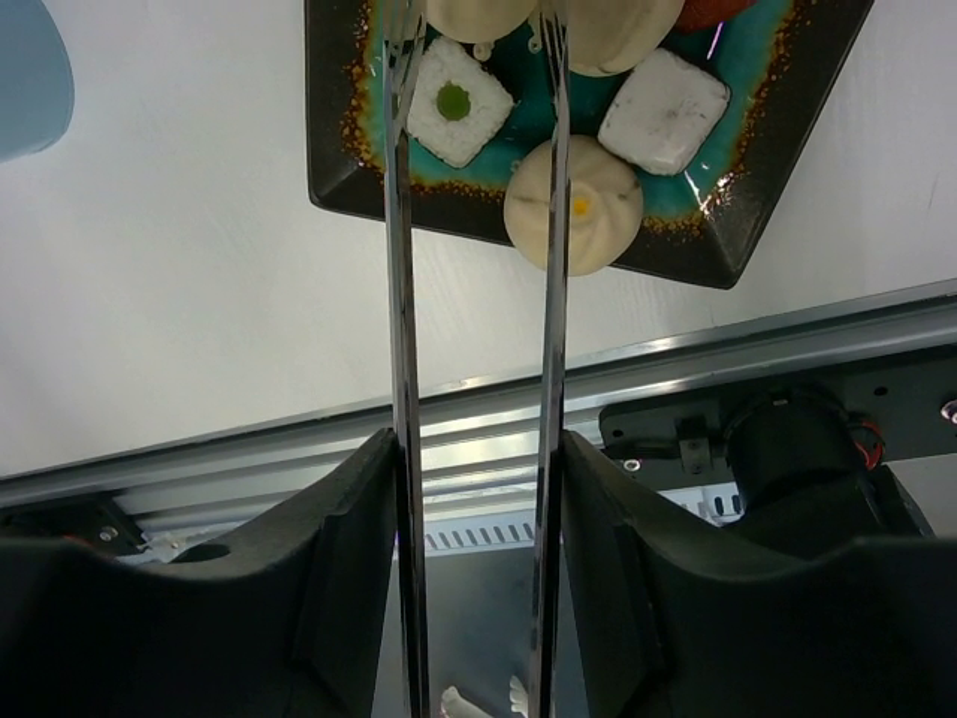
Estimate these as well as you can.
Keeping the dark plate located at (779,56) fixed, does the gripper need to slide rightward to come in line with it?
yes
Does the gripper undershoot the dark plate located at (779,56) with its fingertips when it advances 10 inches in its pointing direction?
no
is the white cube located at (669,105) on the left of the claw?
no
